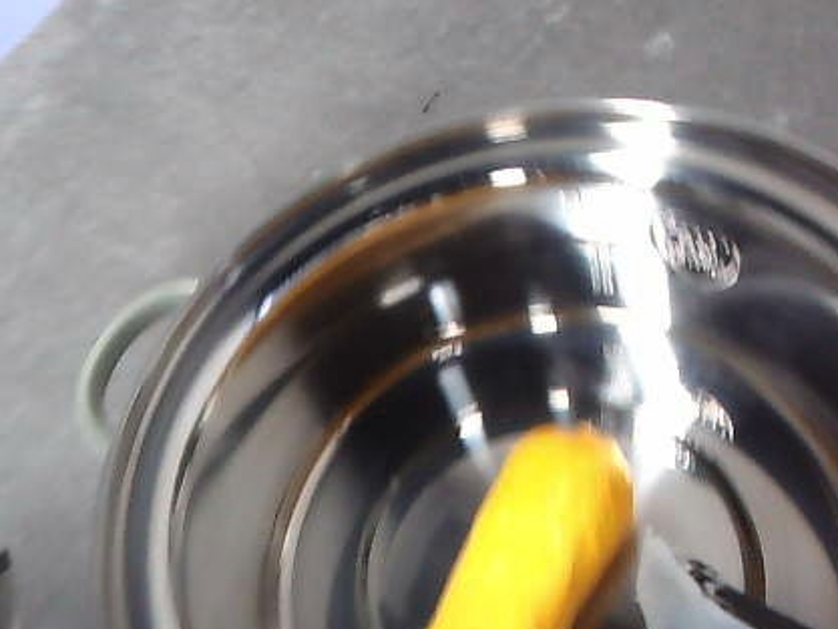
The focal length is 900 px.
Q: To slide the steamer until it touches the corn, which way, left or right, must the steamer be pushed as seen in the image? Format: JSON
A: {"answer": "right"}
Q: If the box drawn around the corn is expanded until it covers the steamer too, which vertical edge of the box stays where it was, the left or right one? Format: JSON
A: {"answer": "right"}
